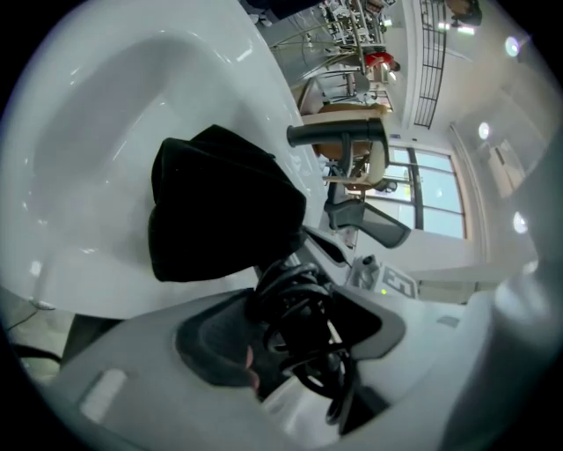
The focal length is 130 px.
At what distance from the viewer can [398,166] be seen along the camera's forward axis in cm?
372.5

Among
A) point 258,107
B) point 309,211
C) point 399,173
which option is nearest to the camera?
point 258,107

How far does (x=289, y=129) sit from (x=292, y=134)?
0.015 m

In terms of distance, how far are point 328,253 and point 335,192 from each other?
2.768ft

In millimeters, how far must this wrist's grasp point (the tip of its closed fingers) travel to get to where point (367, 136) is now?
250

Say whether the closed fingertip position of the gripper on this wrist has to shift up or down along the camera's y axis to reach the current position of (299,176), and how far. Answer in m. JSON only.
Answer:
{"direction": "up", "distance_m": 0.178}

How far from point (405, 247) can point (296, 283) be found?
4396mm

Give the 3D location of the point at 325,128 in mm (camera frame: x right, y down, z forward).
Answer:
(71, -176, 208)

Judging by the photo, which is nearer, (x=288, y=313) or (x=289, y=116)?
(x=288, y=313)

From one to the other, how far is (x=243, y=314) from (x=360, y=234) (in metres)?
4.083

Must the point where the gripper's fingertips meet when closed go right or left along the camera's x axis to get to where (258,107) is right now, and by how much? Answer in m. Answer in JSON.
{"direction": "left", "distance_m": 0.055}

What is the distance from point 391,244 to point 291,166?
1139 mm

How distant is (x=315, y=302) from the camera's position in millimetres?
96

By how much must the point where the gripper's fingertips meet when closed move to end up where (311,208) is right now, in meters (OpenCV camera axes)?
(0.079, -0.109, 0.356)

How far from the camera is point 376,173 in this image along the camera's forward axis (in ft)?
1.329

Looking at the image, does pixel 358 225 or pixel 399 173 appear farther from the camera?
pixel 399 173

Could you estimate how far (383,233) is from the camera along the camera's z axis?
955mm

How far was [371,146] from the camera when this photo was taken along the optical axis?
1.077ft

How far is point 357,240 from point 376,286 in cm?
391.9

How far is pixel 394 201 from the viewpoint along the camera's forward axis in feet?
12.089

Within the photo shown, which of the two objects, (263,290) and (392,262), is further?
(392,262)

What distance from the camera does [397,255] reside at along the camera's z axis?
118.57 inches

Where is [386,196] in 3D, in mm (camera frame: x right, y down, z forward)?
(3346, -911, 3830)

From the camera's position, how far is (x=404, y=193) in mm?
3574

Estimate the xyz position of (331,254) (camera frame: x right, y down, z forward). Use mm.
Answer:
(73, 50, 211)

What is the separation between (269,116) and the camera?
7.66 inches

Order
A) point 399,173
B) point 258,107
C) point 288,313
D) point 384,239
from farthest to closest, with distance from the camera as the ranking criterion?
point 399,173 > point 384,239 > point 258,107 > point 288,313
